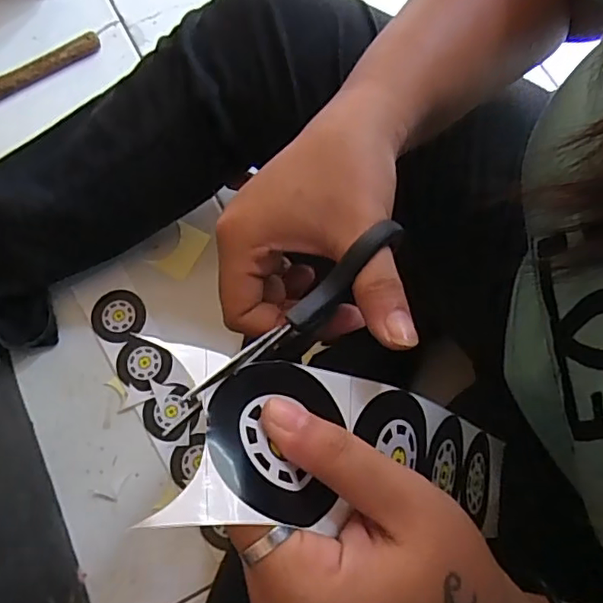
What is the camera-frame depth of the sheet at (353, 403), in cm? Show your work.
Opposite edges: (143, 520), (497, 532)
Real span parallel to the image plane ≈ 14.0 cm
Span in pixels = √((497 - 143)² + (532 - 520)²) = 354 px
Focal length ≈ 550 px
Depth = focal length · real span / span in pixels = 550 · 14.0 / 354 = 21.8 cm
